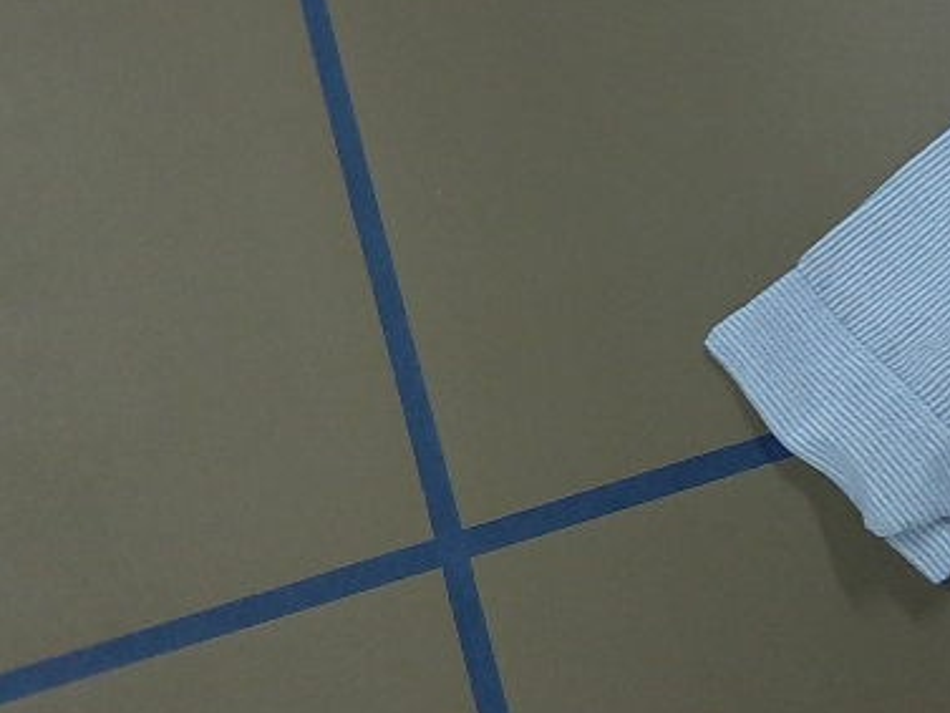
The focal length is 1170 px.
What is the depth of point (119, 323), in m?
0.435
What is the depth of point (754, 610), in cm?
38.8
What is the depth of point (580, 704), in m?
0.383
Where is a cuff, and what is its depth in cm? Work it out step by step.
Position in the image: (835, 406)
Edge pixels: (819, 470), (906, 386)
Apparent size = √((906 − 819)² + (470 − 386)²) = 121 px
True size ≈ 4.1 cm
Distance = focal length × true size / apparent size = 1170 × 4.1 / 121 = 39.6 cm
